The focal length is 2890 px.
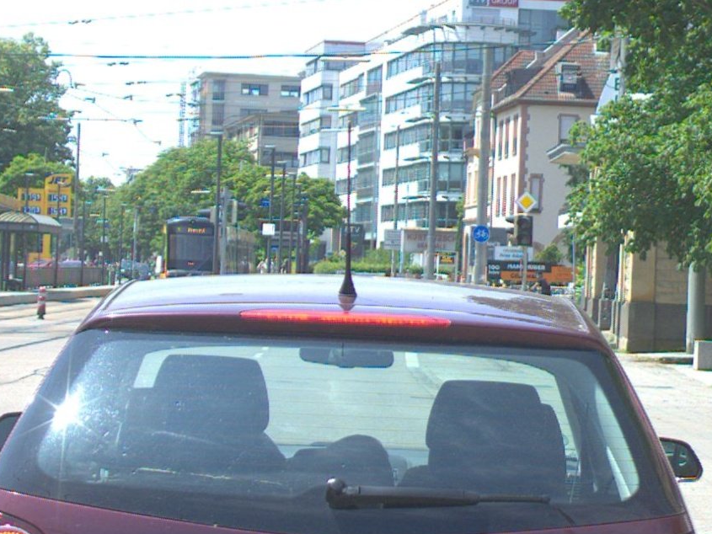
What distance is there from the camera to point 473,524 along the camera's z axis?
5.36 m

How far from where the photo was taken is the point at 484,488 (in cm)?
578

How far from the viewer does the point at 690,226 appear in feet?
172

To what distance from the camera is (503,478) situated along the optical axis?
582 cm

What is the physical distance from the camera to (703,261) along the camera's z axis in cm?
5116

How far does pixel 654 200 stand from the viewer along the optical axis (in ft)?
175

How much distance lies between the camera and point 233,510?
578cm
